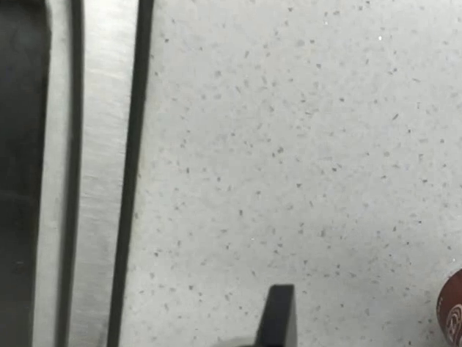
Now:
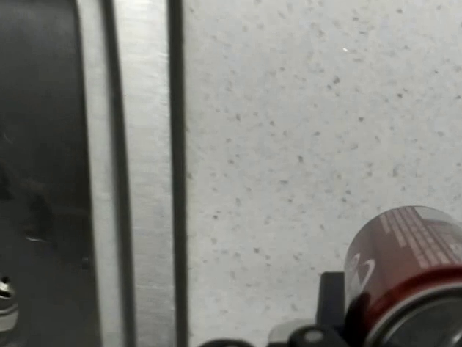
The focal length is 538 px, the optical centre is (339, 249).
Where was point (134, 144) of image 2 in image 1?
[85, 182]
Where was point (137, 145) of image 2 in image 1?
[87, 183]
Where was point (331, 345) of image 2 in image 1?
on the gripper
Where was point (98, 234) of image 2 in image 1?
[41, 258]
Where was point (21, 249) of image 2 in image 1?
out of view
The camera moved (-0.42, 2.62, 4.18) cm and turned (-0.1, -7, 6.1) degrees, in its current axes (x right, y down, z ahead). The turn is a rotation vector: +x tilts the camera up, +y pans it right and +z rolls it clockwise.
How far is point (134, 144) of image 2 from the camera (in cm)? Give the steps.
In image 1: (85, 182)
Lens distortion: small
Without the rotation = (85, 182) rotated by (0.1, 7, -6.1) degrees = (156, 207)
Shift in y = 207 - 144 = 63 px
Pixels from centre = 207 - 249 = -42 px
Depth = (focal length * move down - pixels from centre * move ahead) / shift = (538 * 2.62 - (-42) * 4.18) / 63 = (1409.56 - (-175.56)) / 63 = 1585.12 / 63 = 25.2 cm
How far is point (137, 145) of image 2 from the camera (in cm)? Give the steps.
In image 1: (87, 183)
Lens distortion: small
Without the rotation = (87, 183) rotated by (0.1, 7, -6.1) degrees = (158, 208)
Shift in y = 208 - 145 = 63 px
Pixels from centre = 208 - 249 = -41 px
Depth = (focal length * move down - pixels from centre * move ahead) / shift = (538 * 2.62 - (-41) * 4.18) / 63 = (1409.56 - (-171.38)) / 63 = 1580.94 / 63 = 25.1 cm
